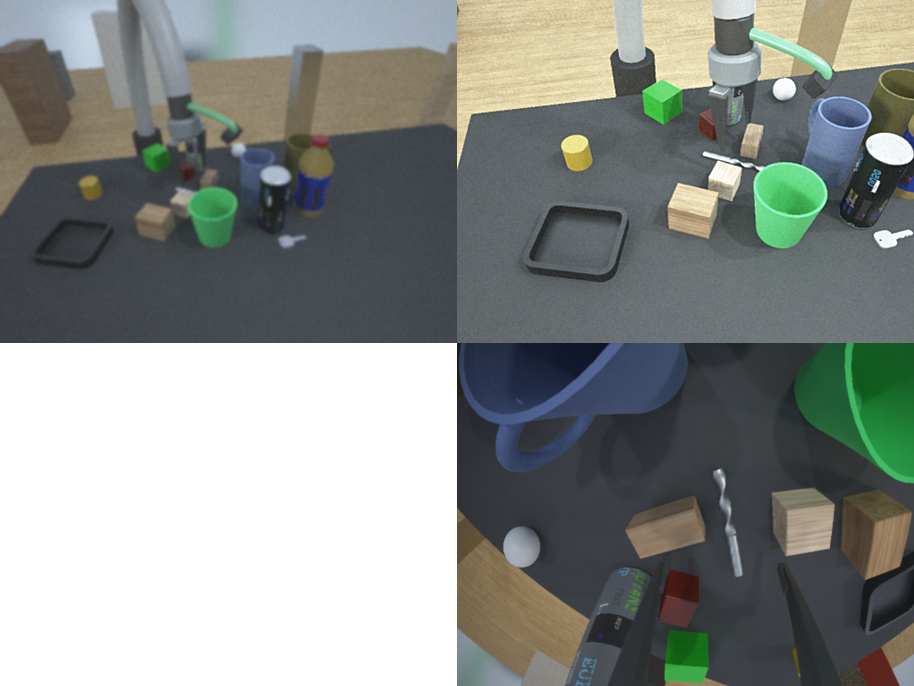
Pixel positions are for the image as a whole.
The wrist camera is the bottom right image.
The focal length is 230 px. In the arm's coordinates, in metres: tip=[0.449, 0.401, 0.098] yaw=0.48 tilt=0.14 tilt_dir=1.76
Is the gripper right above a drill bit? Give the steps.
Drill bit: pixel (730, 525)
Spot straight below the gripper: (718, 529)
Gap right in the picture ≈ 0.008 m
Gap up in the picture ≈ 0.007 m
Picture right, in the arm's axes = (cos(yaw), sin(yaw)) = (cos(0.48), sin(0.48)) = (0.887, 0.462)
Picture up, in the arm's axes = (-sin(yaw), cos(yaw)) = (-0.462, 0.887)
Move = gap right × picture right + gap up × picture up = 0.008 × (0.887, 0.462) + 0.007 × (-0.462, 0.887) = (0.004, 0.010) m
Target = tip + move = (0.449, 0.401) + (0.004, 0.010) = (0.453, 0.411) m
Distance to move = √(0.004² + 0.010²) = 0.011 m
Lined up (within 0.02 m)? 0.011 < 0.02, so yes
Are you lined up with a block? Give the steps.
Block: pixel (666, 528)
Spot straight below the gripper: (718, 529)
Gap right in the picture ≈ -0.038 m
Gap up in the picture ≈ 0.018 m
Picture right, in the arm's axes = (cos(yaw), sin(yaw)) = (cos(0.48), sin(0.48)) = (0.887, 0.462)
Picture up, in the arm's axes = (-sin(yaw), cos(yaw)) = (-0.462, 0.887)
Move = gap right × picture right + gap up × picture up = -0.038 × (0.887, 0.462) + 0.018 × (-0.462, 0.887) = (-0.042, -0.002) m
Target = tip + move = (0.449, 0.401) + (-0.042, -0.002) = (0.407, 0.399) m
Distance to move = √((-0.042)² + (-0.002)²) = 0.042 m
Lined up (within 0.02 m)? 0.042 ≥ 0.02, so no
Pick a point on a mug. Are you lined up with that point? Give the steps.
Mug: pixel (557, 366)
Spot straight below the gripper: (718, 529)
Gap right in the picture ≈ -0.090 m
Gap up in the picture ≈ 0.129 m
Picture right, in the arm's axes = (cos(yaw), sin(yaw)) = (cos(0.48), sin(0.48)) = (0.887, 0.462)
Picture up, in the arm's axes = (-sin(yaw), cos(yaw)) = (-0.462, 0.887)
Move = gap right × picture right + gap up × picture up = -0.090 × (0.887, 0.462) + 0.129 × (-0.462, 0.887) = (-0.139, 0.073) m
Target = tip + move = (0.449, 0.401) + (-0.139, 0.073) = (0.310, 0.474) m
Distance to move = √((-0.139)² + 0.073²) = 0.157 m
Lined up (within 0.02 m)? 0.157 ≥ 0.02, so no
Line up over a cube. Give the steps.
Cube: pixel (802, 521)
Spot straight below the gripper: (718, 529)
Gap right in the picture ≈ 0.054 m
Gap up in the picture ≈ 0.027 m
Picture right, in the arm's axes = (cos(yaw), sin(yaw)) = (cos(0.48), sin(0.48)) = (0.887, 0.462)
Picture up, in the arm's axes = (-sin(yaw), cos(yaw)) = (-0.462, 0.887)
Move = gap right × picture right + gap up × picture up = 0.054 × (0.887, 0.462) + 0.027 × (-0.462, 0.887) = (0.035, 0.049) m
Target = tip + move = (0.449, 0.401) + (0.035, 0.049) = (0.484, 0.450) m
Distance to move = √(0.035² + 0.049²) = 0.060 m
Lined up before moving (within 0.02 m)? 0.060 ≥ 0.02, so no
